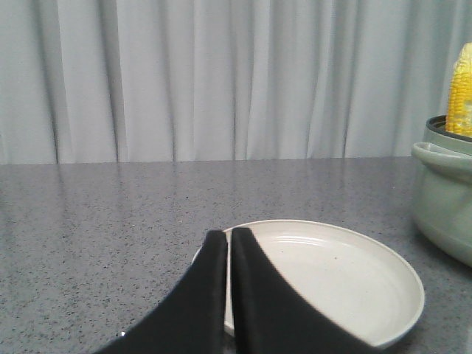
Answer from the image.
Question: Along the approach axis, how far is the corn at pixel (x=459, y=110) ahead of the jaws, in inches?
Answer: Still 10.9 inches.

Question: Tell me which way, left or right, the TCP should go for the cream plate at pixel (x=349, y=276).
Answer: Confirmed: right.

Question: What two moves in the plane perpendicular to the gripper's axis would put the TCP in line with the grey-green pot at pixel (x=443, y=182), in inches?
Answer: Shift 8.4 inches to the right and 3.2 inches down.

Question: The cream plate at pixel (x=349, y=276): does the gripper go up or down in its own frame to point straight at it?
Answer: In the end effector's frame, pointing straight at the cream plate at pixel (x=349, y=276) requires the gripper to move down.

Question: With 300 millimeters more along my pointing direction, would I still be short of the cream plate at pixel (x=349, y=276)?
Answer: No.

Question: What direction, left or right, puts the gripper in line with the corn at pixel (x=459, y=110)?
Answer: Right, that's it.

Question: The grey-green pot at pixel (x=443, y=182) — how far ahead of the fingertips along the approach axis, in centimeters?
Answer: Around 22.4 centimeters forward.

